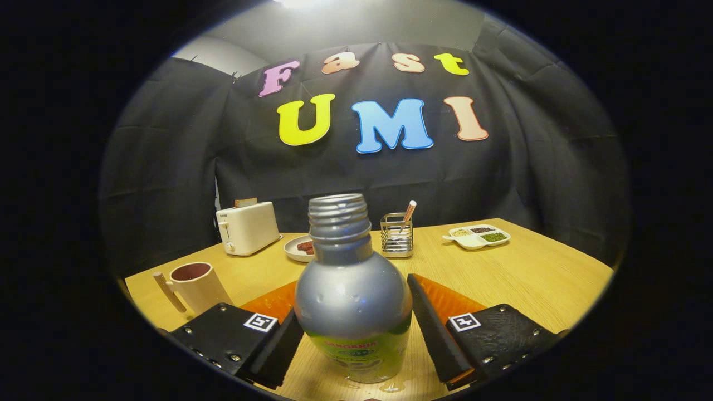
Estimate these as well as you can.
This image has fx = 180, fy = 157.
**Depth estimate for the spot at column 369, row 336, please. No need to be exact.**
3 in

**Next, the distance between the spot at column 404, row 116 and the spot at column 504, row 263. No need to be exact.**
27 in

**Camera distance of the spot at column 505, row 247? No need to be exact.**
13 in

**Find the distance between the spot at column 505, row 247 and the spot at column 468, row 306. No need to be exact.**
14 in

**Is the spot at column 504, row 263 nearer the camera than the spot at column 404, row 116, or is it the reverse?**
The spot at column 504, row 263

